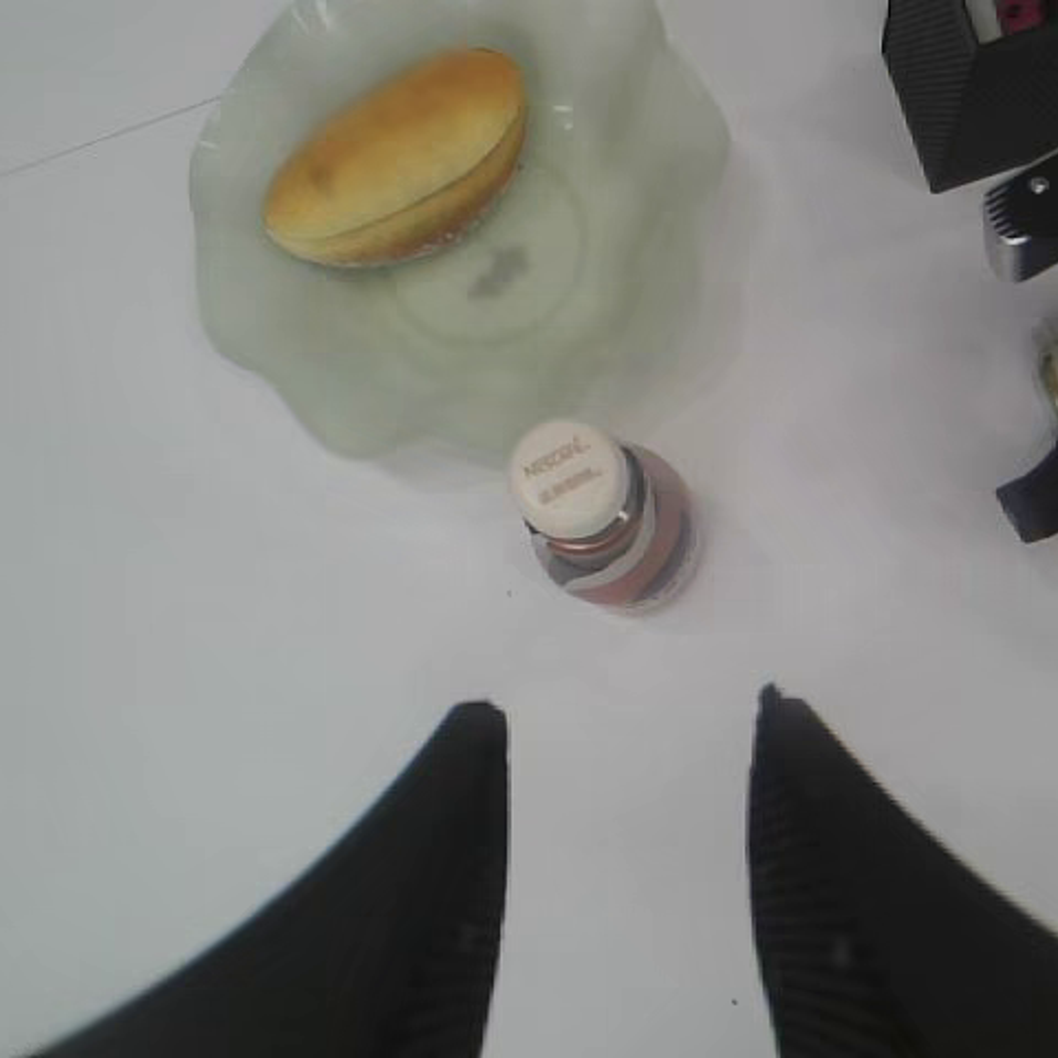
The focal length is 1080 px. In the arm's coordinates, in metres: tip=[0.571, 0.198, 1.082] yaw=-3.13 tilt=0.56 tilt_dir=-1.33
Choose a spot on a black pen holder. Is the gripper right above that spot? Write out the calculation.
Black pen holder: at (1017, 76)
Where the gripper would land: (730, 711)
Offset right in the image ≈ 0.102 m
Offset up in the image ≈ 0.218 m
Image right, in the arm's axes = (cos(yaw), sin(yaw)) = (cos(-3.13), sin(-3.13)) = (-1.000, -0.012)
Image up, in the arm's axes = (-sin(yaw), cos(yaw)) = (0.012, -1.000)
Move = offset right * image right + offset up * image up = 0.102 * (-1.000, -0.012) + 0.218 * (0.012, -1.000) = (-0.099, -0.219) m
Goal = tip + move = (0.571, 0.198) + (-0.099, -0.219) = (0.472, -0.021) m
Length of the move = sqrt((-0.099)^2 + (-0.219)^2) = 0.240 m
Lined up (within 0.02 m)? 0.240 >= 0.02, so no
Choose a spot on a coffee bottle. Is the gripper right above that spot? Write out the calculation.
Coffee bottle: at (598, 519)
Where the gripper would land: (730, 711)
Offset right in the image ≈ -0.029 m
Offset up in the image ≈ 0.053 m
Image right, in the arm's axes = (cos(yaw), sin(yaw)) = (cos(-3.13), sin(-3.13)) = (-1.000, -0.012)
Image up, in the arm's axes = (-sin(yaw), cos(yaw)) = (0.012, -1.000)
Move = offset right * image right + offset up * image up = -0.029 * (-1.000, -0.012) + 0.053 * (0.012, -1.000) = (0.030, -0.053) m
Goal = tip + move = (0.571, 0.198) + (0.030, -0.053) = (0.601, 0.145) m
Length of the move = sqrt(0.030^2 + (-0.053)^2) = 0.061 m
Lined up (within 0.02 m)? 0.061 >= 0.02, so no
